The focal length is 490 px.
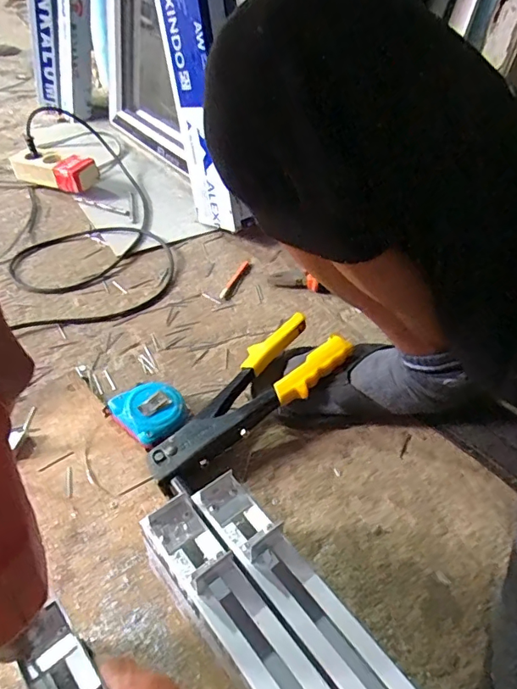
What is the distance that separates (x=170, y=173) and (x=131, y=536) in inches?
27.18

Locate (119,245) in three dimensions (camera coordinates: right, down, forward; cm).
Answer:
(-21.3, -15.2, 74.9)

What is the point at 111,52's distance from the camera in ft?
3.262

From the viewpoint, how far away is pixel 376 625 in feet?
1.337

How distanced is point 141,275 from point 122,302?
0.209 feet

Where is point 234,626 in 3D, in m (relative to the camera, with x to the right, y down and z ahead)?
(-0.015, 0.173, 0.304)

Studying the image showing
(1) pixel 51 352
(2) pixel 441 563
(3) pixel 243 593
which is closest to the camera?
(3) pixel 243 593

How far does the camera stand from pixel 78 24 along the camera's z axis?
36.47 inches

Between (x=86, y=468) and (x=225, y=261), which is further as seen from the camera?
(x=225, y=261)

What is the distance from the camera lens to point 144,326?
2.113ft

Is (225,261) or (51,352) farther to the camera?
(225,261)

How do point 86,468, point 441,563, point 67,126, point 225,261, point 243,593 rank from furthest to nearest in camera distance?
point 67,126 → point 225,261 → point 86,468 → point 441,563 → point 243,593

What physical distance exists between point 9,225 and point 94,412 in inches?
16.88

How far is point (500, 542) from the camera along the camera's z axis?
46.2 cm

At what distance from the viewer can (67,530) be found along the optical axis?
44.3 cm

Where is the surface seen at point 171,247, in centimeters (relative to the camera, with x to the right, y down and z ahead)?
(-13.6, -15.1, 76.5)

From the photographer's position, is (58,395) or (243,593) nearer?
(243,593)

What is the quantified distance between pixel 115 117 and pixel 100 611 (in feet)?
3.150

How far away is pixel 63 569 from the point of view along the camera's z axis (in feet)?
1.374

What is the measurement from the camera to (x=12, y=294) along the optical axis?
0.669m

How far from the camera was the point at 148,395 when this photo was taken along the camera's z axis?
52.0 centimetres

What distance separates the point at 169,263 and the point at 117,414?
0.302 meters

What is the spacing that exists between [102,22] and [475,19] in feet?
2.319
